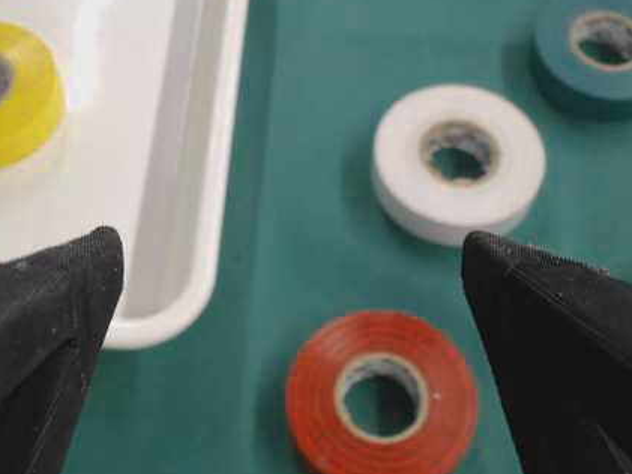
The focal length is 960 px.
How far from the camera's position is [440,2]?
0.498 m

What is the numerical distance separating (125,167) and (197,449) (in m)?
0.137

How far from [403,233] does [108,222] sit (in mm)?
132

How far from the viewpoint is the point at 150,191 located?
0.432 m

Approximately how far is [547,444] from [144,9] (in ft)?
1.306

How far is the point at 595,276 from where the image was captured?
13.4 cm

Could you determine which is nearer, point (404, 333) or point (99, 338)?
point (99, 338)

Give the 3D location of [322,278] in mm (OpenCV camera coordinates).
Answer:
(3, 18, 416)

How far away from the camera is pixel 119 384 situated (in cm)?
38.8

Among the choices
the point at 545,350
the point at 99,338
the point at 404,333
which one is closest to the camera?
the point at 545,350

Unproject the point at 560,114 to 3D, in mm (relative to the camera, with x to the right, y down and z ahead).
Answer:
(118, -59, 465)

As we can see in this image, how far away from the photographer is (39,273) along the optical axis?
13.0 cm

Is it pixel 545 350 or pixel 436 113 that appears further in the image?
pixel 436 113

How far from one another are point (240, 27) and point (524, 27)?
0.507ft

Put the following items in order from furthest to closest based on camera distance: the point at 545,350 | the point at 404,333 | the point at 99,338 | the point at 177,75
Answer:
the point at 177,75 > the point at 404,333 > the point at 99,338 > the point at 545,350

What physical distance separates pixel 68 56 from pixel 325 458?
0.789ft

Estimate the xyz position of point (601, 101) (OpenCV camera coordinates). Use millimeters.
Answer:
(134, -64, 450)

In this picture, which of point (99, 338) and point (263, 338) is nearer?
point (99, 338)

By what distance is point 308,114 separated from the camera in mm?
459

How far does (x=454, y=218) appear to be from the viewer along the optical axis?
412 millimetres

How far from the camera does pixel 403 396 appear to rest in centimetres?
39.0

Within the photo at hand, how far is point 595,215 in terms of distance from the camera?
43.8 centimetres
